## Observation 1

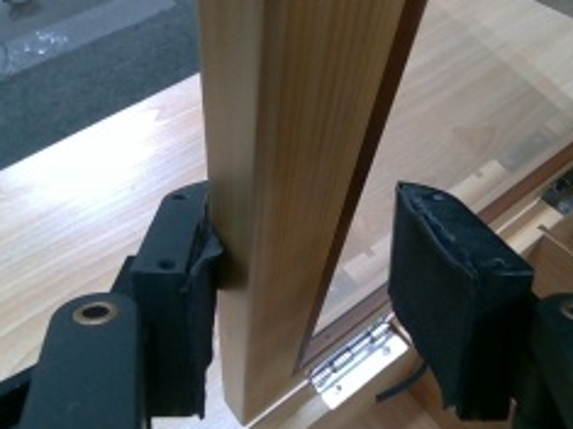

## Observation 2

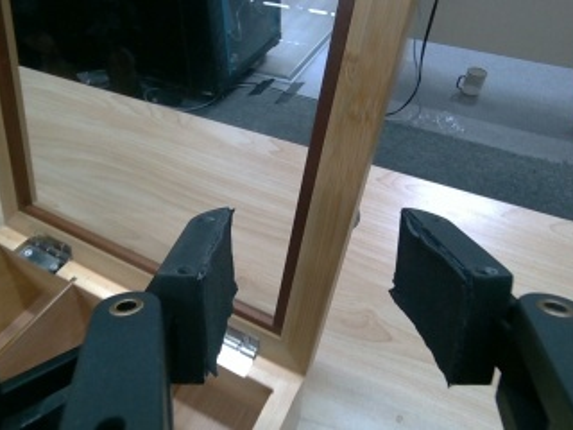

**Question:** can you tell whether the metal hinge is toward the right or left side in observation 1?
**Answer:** right

